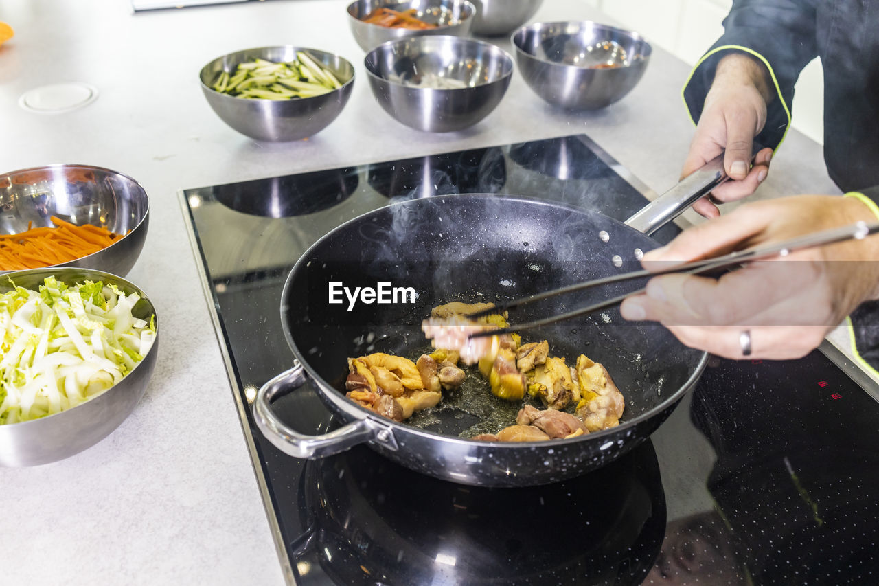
Measure the width of the browned chicken piece at pixel (393, 385) from the image. Use meters. Digits only.
0.043
What's the depth to the white round lid on counter at pixel (58, 97) (meters)? Digits only.
0.957
Estimate the actual length of the browned chicken piece at pixel (393, 385). Use meters. Digits only.
0.067
Size comparison between the white round lid on counter at pixel (58, 97) and the stainless steel bowl at pixel (278, 110), please. Which is bigger?
stainless steel bowl
Find the distance between the stainless steel bowl at pixel (278, 110) and the camera. Use meters. Digits only.
0.824
